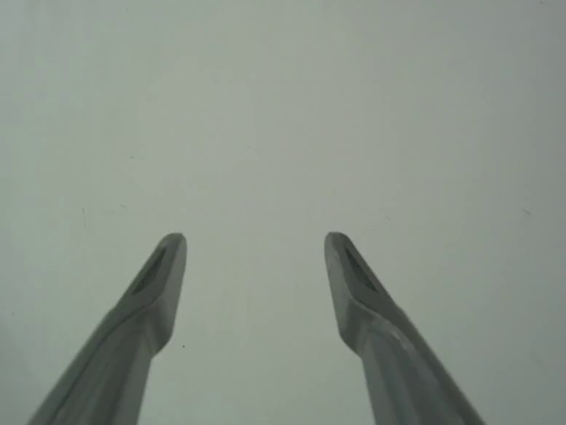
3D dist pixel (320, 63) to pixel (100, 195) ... 17.4 in
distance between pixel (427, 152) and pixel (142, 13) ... 20.6 in
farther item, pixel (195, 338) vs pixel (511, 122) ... pixel (195, 338)
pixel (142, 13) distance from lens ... 23.0 in
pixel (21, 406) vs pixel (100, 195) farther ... pixel (21, 406)
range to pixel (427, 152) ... 21.4 in
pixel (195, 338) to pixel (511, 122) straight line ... 26.8 in
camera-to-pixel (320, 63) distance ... 22.9 in
